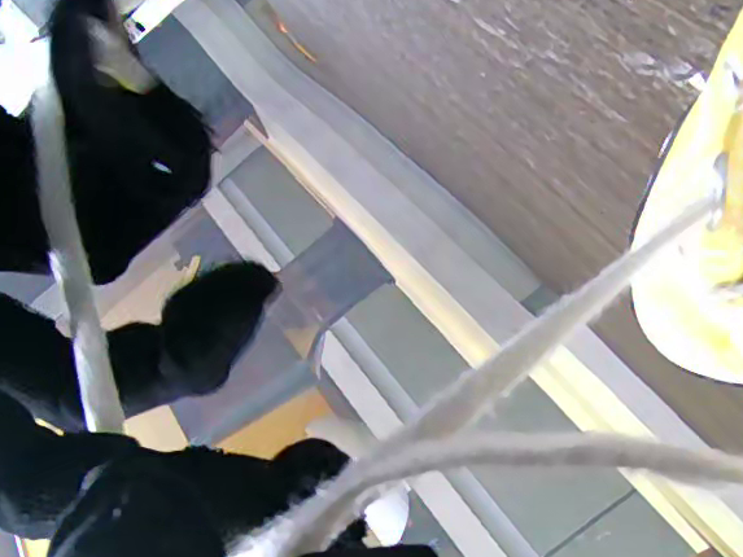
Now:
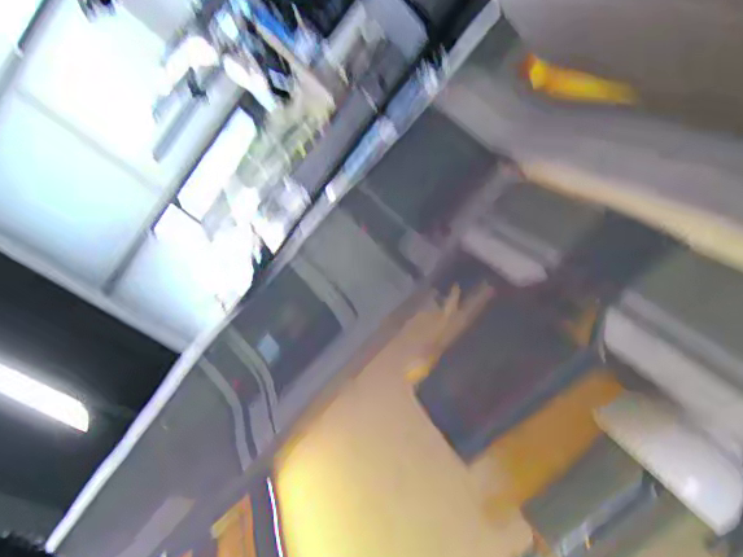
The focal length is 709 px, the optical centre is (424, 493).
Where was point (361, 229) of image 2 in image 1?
hidden
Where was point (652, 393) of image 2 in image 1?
[353, 418]
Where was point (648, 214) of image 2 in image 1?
[368, 240]
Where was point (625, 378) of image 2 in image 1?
[337, 404]
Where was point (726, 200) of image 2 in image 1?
[428, 250]
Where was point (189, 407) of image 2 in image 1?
out of view
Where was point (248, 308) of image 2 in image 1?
out of view
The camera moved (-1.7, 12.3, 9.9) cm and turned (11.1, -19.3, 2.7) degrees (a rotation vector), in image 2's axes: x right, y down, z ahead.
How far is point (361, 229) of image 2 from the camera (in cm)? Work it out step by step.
Match in image 1: hidden, so can't triangulate
Estimated depth ≈ 96.3 cm
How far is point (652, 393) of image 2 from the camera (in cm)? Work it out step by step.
Match in image 1: (353, 418)
Lens distortion: small
With the camera's turn undone = (353, 418) rotated by (-11.1, 19.3, -2.7) degrees = (596, 555)
Shift in y = 555 - 393 = 162 px
Pixels from centre = 555 - 493 = 62 px
Depth = (focal length · move down - pixels from centre · move ahead) / shift = (709 · 12.3 - 62 · 9.9) / 162 = (8720.7 - 613.8) / 162 = 8106.9 / 162 = 50.0 cm
